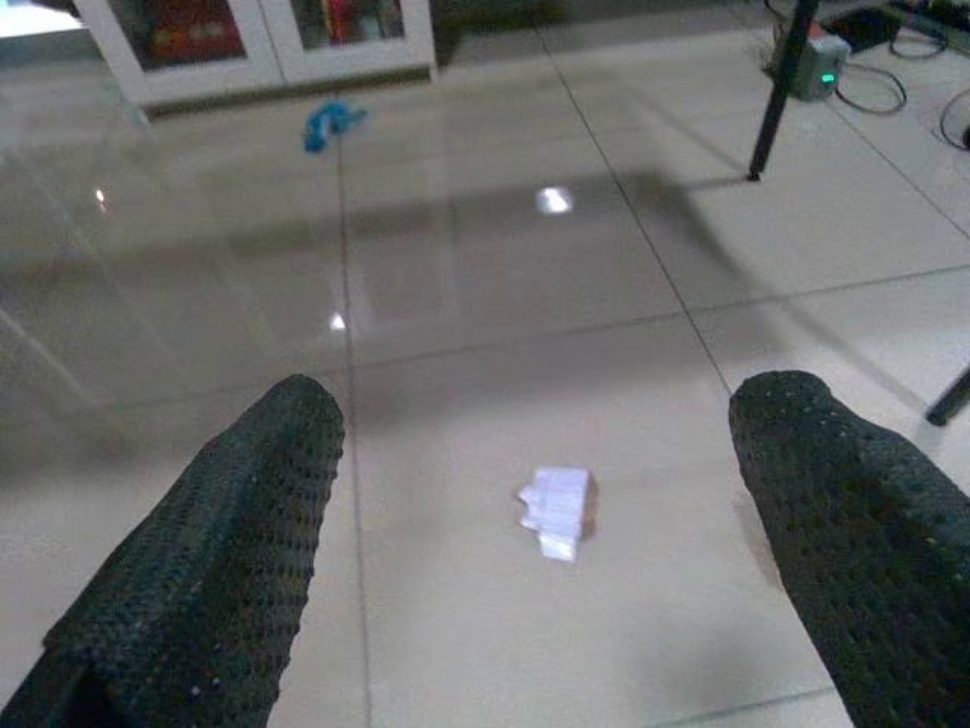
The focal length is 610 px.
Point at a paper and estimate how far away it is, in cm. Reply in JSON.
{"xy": [556, 511], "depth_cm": 76.1}
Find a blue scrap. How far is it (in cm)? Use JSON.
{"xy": [326, 123], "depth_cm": 132.0}
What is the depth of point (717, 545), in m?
0.74
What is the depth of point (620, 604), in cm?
70.3
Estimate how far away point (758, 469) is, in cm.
9.2
